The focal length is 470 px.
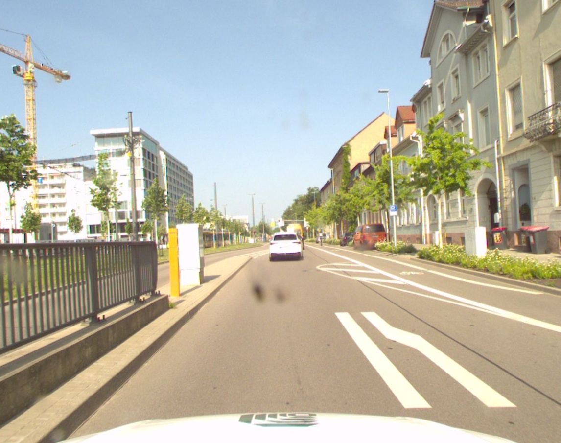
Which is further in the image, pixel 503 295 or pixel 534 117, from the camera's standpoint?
pixel 534 117

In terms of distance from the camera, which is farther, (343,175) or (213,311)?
(343,175)

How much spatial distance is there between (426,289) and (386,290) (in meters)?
1.05

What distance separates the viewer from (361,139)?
7496cm

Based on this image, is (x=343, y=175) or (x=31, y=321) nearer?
(x=31, y=321)

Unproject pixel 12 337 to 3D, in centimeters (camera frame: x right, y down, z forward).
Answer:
(-229, 98, 398)

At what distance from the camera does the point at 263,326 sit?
812cm

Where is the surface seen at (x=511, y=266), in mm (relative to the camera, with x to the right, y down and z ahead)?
(7150, 1392, 14880)

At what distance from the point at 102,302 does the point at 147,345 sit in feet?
2.63

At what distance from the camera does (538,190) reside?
20469mm

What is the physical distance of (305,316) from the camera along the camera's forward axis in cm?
889

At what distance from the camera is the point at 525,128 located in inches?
841

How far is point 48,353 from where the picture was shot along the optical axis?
4.37 metres

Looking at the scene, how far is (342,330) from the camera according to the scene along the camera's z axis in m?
7.64

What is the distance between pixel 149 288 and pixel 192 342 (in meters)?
1.96

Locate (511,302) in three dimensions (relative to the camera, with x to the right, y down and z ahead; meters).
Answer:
(4.92, 1.72, 10.20)

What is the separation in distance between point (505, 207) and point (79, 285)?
2235cm

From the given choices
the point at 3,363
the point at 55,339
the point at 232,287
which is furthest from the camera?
the point at 232,287

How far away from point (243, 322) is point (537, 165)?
17.2m

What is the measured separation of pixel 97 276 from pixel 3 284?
79.4 inches

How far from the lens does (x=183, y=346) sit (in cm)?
663

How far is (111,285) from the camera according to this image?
6525mm

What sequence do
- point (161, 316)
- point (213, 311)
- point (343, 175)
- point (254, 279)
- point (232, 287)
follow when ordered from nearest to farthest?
point (161, 316) < point (213, 311) < point (232, 287) < point (254, 279) < point (343, 175)
